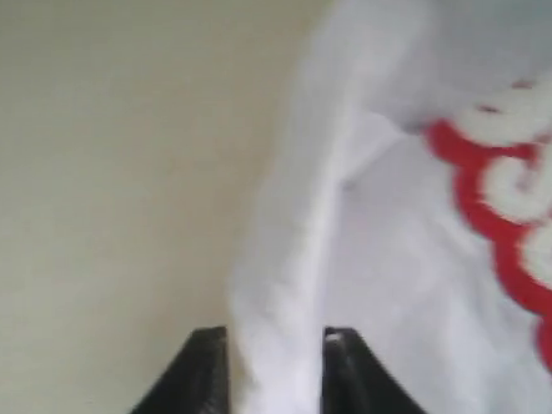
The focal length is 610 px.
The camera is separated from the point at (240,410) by 28 centimeters.
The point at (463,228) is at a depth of 27 centimeters.
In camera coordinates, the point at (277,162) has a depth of 31 centimeters.
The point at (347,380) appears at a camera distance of 9 centimeters.
